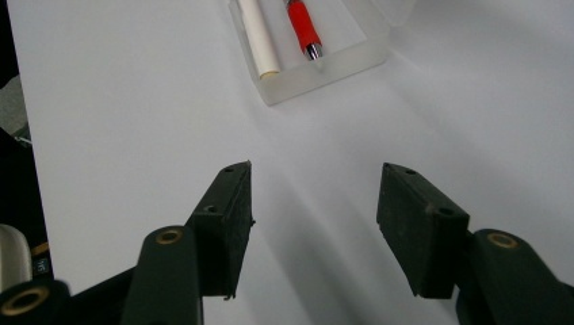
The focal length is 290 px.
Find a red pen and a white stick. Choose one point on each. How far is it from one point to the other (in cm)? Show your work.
Red pen: at (309, 41), depth ≈ 15.8 cm
White stick: at (253, 22), depth ≈ 17.6 cm
Difference in the image plane ≈ 3.7 cm
Depth difference = 17.6 - 15.8 = 1.8 cm
Total distance = sqrt(difference in the image plane^2 + depth difference^2) = sqrt(3.7^2 + 1.8^2) = 4.1 cm
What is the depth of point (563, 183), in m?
0.110
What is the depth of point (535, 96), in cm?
12.8
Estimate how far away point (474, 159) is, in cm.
12.2
